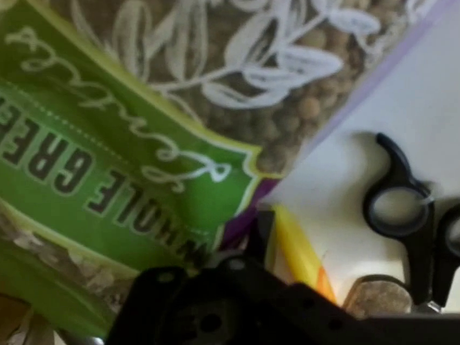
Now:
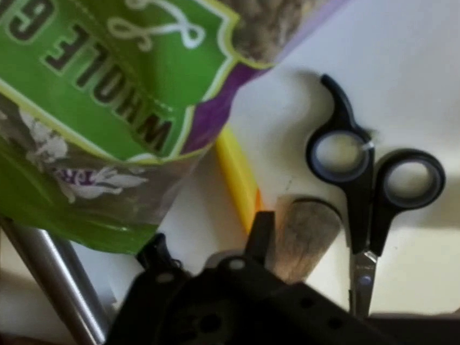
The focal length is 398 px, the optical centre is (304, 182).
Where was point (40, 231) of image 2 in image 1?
[93, 338]
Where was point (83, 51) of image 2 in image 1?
[121, 192]
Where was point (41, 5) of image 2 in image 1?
[81, 160]
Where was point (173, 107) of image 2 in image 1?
[207, 231]
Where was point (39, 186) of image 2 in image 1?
[90, 306]
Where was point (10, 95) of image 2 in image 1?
[59, 241]
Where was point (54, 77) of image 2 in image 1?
[97, 219]
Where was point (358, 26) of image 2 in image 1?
[371, 112]
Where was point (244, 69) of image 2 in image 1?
[268, 182]
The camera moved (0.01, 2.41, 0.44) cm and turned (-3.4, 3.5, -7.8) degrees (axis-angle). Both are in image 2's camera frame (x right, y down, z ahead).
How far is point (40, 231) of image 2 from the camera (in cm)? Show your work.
In image 1: (93, 338)
Lens distortion: small
Corrected for the turn = (93, 338) rotated by (3.4, -3.5, 7.8) degrees = (47, 285)
Shift in y = 285 - 231 = 54 px
Pixels from centre = 285 - 182 = 103 px
Depth = (focal length * move down - pixels from centre * move ahead) / shift = (398 * 2.41 - 103 * 0.44) / 54 = (959.18 - 45.32) / 54 = 913.86 / 54 = 16.9 cm
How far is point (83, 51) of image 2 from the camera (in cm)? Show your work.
In image 1: (121, 192)
Lens distortion: small
Corrected for the turn = (121, 192) rotated by (3.4, -3.5, 7.8) degrees = (92, 141)
Shift in y = 141 - 51 = 90 px
Pixels from centre = 141 - 182 = -41 px
Depth = (focal length * move down - pixels from centre * move ahead) / shift = (398 * 2.41 - (-41) * 0.44) / 90 = (959.18 - (-18.04)) / 90 = 977.22 / 90 = 10.9 cm
